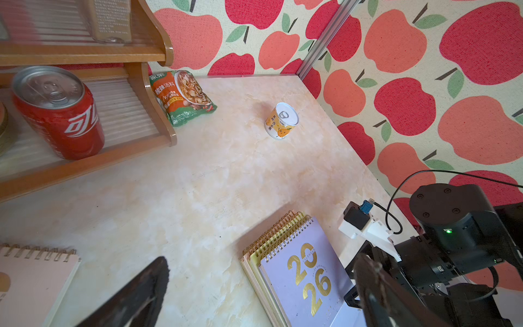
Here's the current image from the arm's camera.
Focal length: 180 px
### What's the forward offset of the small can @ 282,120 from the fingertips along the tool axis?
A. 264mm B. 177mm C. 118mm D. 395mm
D

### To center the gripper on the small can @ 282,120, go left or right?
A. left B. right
B

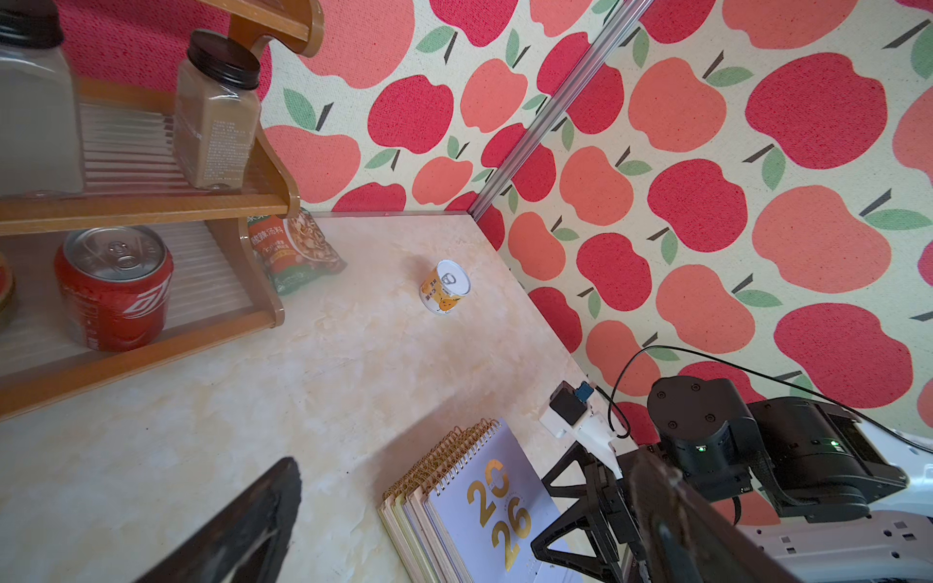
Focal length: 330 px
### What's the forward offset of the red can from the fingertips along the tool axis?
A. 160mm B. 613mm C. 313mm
A

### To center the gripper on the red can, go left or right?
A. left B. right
A

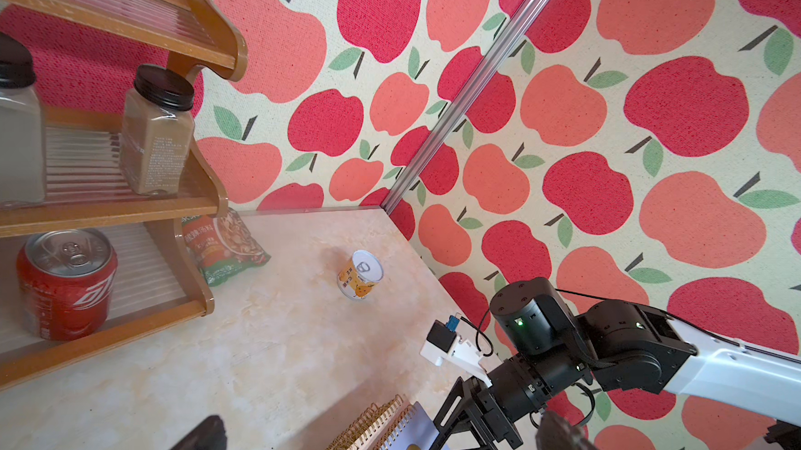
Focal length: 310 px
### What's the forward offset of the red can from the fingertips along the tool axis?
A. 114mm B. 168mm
B

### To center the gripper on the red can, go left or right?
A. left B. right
A

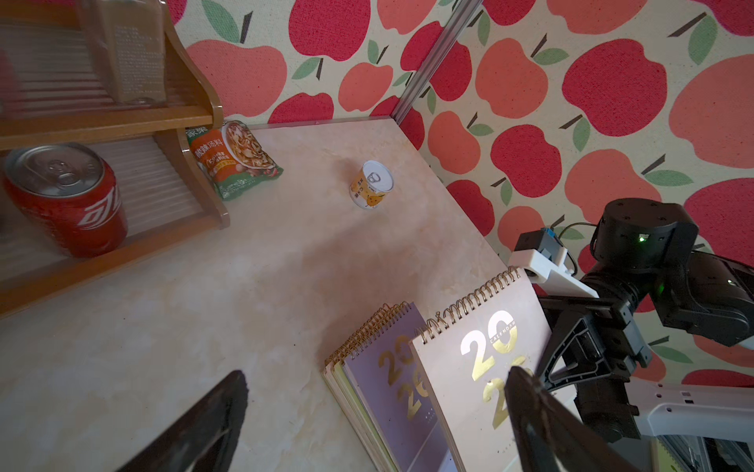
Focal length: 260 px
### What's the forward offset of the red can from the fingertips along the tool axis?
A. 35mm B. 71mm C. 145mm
C

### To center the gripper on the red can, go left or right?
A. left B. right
A

